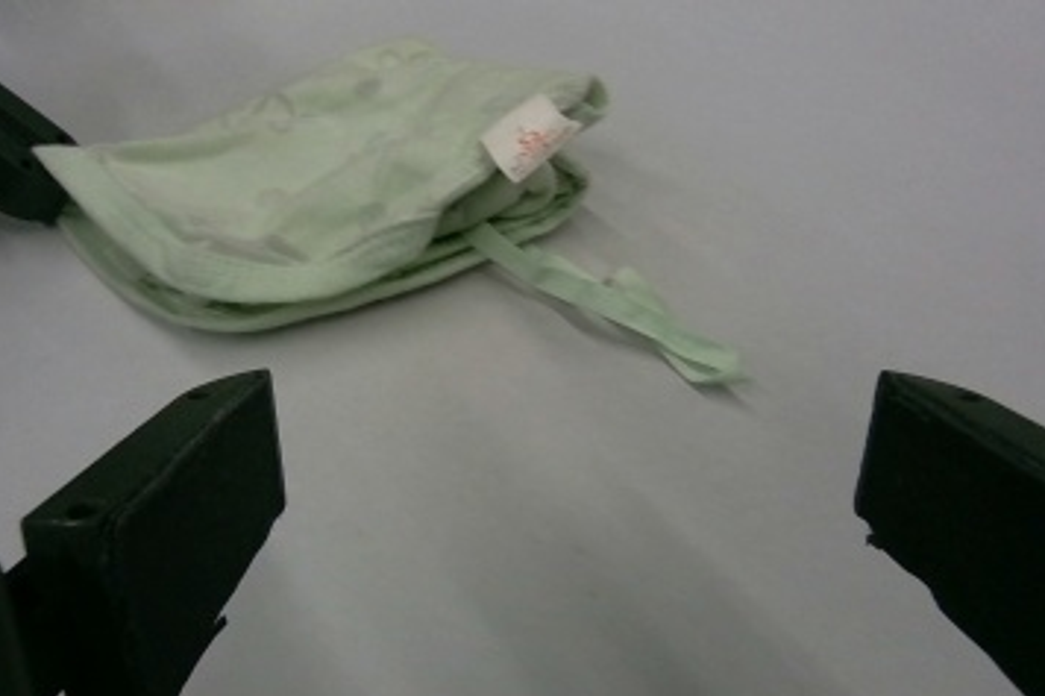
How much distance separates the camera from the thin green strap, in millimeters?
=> 174 mm
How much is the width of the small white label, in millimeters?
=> 19 mm
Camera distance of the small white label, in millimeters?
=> 156 mm
